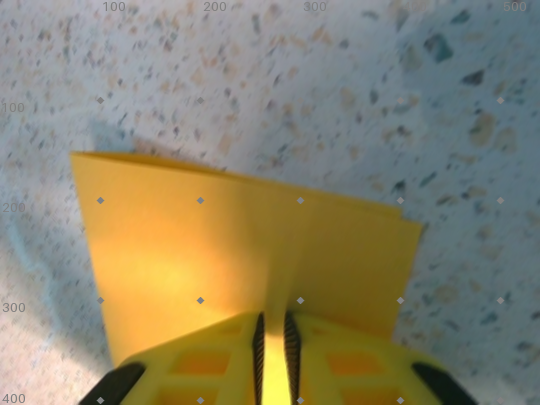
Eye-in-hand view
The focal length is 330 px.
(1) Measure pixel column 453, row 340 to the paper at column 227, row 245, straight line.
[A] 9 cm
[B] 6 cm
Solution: [B] 6 cm
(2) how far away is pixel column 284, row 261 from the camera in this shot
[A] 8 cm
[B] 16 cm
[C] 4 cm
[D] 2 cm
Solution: [A] 8 cm
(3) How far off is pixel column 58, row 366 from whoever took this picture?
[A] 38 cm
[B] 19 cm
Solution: [B] 19 cm
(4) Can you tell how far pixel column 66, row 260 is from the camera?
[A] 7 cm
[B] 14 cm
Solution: [B] 14 cm
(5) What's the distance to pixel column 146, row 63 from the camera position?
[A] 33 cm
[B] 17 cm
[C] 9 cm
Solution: [C] 9 cm
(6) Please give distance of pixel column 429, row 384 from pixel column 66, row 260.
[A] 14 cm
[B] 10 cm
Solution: [A] 14 cm
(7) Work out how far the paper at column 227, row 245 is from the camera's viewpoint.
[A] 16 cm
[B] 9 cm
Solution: [B] 9 cm
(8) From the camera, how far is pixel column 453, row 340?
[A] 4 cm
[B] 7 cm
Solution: [B] 7 cm
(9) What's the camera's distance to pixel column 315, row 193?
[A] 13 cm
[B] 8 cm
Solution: [B] 8 cm
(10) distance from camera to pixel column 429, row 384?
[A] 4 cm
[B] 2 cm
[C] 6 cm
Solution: [C] 6 cm
